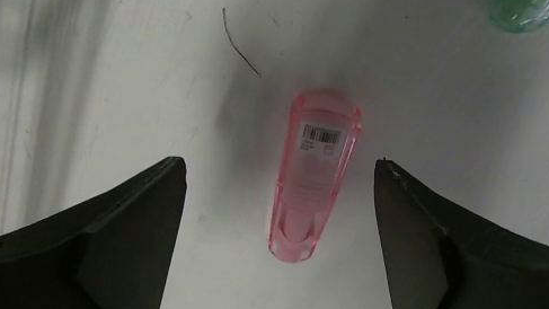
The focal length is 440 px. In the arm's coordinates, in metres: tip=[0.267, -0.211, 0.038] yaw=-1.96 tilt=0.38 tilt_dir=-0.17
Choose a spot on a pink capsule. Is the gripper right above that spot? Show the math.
Pink capsule: pixel (313, 176)
Where the gripper would land: (284, 136)
Error right in the picture ≈ 0.012 m
Error up in the picture ≈ -0.014 m
Picture right, in the arm's axes = (cos(yaw), sin(yaw)) = (cos(-1.96), sin(-1.96)) = (-0.379, -0.925)
Picture up, in the arm's axes = (-sin(yaw), cos(yaw)) = (0.925, -0.379)
Move = error right × picture right + error up × picture up = 0.012 × (-0.379, -0.925) + (-0.014) × (0.925, -0.379) = (-0.017, -0.006) m
Goal = tip + move = (0.267, -0.211) + (-0.017, -0.006) = (0.250, -0.217) m
Length of the move = √((-0.017)² + (-0.006)²) = 0.018 m
Lined up (within 0.02 m)? 0.018 < 0.02, so yes
